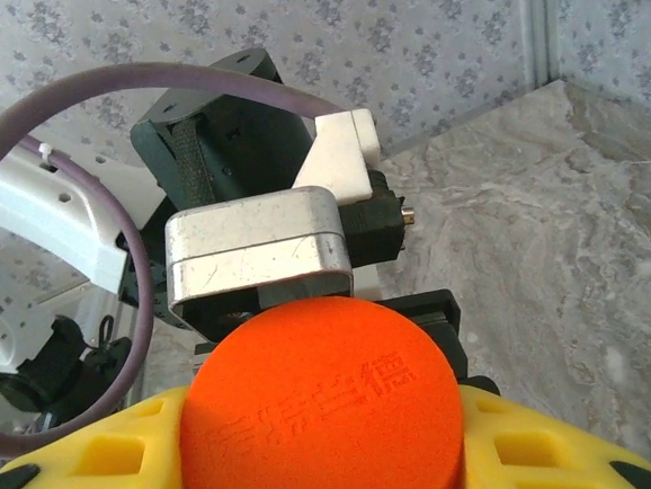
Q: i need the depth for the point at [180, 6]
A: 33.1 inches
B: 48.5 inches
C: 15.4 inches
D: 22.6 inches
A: D
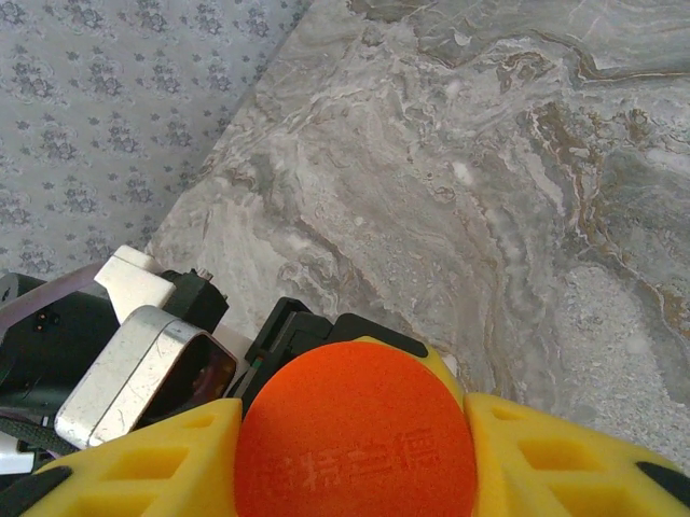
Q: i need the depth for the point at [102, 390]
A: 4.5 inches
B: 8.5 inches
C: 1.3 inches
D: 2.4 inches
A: A
